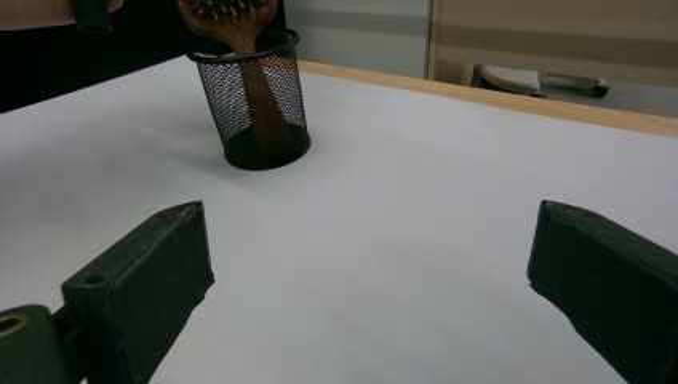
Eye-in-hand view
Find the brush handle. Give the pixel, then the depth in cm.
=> x=259, y=96, 27.6 centimetres
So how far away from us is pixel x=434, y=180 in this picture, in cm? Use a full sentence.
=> Pixel x=434, y=180 has a depth from the camera of 27.9 centimetres.
